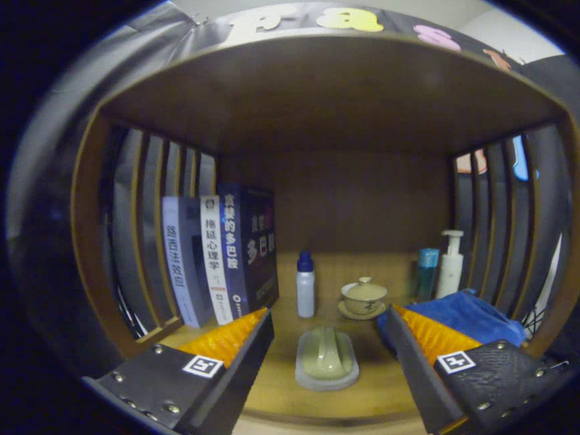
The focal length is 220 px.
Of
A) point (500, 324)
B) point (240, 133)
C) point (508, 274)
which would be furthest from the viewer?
point (240, 133)

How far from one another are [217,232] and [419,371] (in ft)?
1.013

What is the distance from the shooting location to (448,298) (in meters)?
0.261

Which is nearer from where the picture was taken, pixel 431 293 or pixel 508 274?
pixel 508 274

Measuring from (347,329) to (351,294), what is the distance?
7.1 cm

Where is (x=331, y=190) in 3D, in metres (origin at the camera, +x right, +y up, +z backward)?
(0.085, 0.064, -0.445)

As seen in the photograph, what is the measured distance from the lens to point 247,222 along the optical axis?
0.333m

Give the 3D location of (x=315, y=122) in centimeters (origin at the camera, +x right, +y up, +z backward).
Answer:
(3.1, 16.2, -29.6)

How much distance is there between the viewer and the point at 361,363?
0.213 meters

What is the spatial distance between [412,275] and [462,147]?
1.102ft

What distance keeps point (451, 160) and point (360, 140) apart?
222 mm

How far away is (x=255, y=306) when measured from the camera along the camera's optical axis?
334 millimetres

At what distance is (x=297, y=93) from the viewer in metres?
0.210

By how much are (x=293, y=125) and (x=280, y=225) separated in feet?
0.788

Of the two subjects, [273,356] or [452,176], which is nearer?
[273,356]

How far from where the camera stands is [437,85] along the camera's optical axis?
14.4cm

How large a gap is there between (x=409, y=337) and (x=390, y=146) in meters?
0.399

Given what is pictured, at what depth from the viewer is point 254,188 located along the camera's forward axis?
0.364 meters

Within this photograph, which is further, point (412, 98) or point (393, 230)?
point (393, 230)

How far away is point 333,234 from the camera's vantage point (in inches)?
17.56

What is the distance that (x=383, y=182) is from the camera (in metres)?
0.423

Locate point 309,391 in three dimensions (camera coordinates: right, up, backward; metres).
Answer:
(0.008, -0.221, -0.168)

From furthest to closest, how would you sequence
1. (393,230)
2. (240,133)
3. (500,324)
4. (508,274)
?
(393,230)
(240,133)
(508,274)
(500,324)
